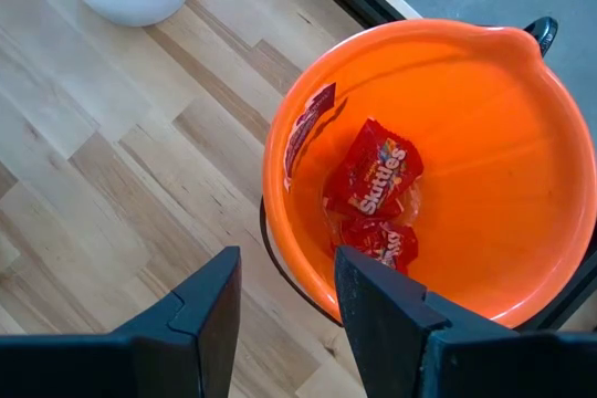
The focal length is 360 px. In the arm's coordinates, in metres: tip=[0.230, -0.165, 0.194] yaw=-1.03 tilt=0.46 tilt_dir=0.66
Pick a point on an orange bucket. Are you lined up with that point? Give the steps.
Orange bucket: pixel (519, 133)
Going straight down, the gripper lands at: (288, 249)
Gap right in the image ≈ 0.134 m
Gap up in the image ≈ 0.068 m
Image right, in the arm's axes = (cos(yaw), sin(yaw)) = (cos(-1.03), sin(-1.03)) = (0.515, -0.857)
Image up, in the arm's axes = (-sin(yaw), cos(yaw)) = (0.857, 0.515)
Move = gap right × image right + gap up × image up = 0.134 × (0.515, -0.857) + 0.068 × (0.857, 0.515) = (0.127, -0.080) m
New position = tip + move = (0.230, -0.165) + (0.127, -0.080) = (0.357, -0.245) m
Length of the move = √(0.127² + (-0.080)²) = 0.150 m
Lined up (within 0.02 m)? 0.150 ≥ 0.02, so no
